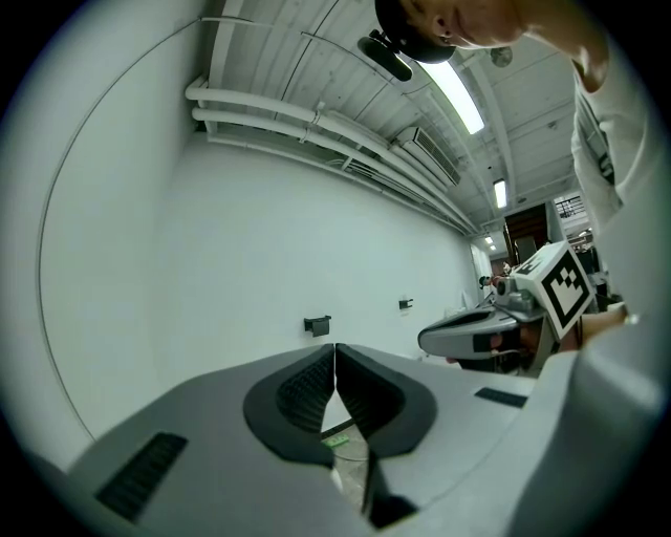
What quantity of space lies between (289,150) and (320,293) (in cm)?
133.1

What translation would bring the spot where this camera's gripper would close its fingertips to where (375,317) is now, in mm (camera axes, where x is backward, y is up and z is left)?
(-1361, -421, -396)

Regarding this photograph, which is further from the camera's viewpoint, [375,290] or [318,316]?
[375,290]

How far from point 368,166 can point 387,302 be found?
5.032ft

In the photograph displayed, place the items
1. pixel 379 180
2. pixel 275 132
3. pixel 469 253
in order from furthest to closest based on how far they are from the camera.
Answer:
pixel 469 253, pixel 379 180, pixel 275 132

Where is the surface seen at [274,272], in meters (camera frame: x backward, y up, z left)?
(-1.070, -0.025, 0.422)

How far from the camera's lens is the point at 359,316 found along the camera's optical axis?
4.501ft

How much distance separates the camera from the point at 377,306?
4.958 feet

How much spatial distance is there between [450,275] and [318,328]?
288.3cm

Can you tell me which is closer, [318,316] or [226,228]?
[226,228]

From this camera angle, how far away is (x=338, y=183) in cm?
156.7

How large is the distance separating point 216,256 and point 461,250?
4840 millimetres

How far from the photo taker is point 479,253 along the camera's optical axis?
4.552 meters

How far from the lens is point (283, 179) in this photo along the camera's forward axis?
1.240m

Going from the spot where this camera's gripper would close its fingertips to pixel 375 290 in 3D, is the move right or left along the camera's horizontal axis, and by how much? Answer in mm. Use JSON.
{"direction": "right", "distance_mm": 406}

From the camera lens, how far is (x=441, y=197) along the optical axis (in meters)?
2.058

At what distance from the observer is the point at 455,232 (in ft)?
11.336

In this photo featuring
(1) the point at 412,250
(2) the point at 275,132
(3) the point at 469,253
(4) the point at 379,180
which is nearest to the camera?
(2) the point at 275,132

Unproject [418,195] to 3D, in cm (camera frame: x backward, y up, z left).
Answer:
(-215.9, 113.7, -131.4)

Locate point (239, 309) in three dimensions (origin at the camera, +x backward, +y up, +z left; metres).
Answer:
(-0.906, -0.264, 0.604)

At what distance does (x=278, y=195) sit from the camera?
118.9 cm

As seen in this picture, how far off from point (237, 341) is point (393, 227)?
78.56 inches

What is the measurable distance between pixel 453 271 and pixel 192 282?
390.5 cm

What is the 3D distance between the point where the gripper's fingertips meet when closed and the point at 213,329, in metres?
1.066

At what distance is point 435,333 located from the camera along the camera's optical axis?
0.143m

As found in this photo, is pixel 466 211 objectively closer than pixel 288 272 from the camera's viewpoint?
No

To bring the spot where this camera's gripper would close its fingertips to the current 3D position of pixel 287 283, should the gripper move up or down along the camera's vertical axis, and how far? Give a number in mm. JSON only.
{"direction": "down", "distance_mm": 55}
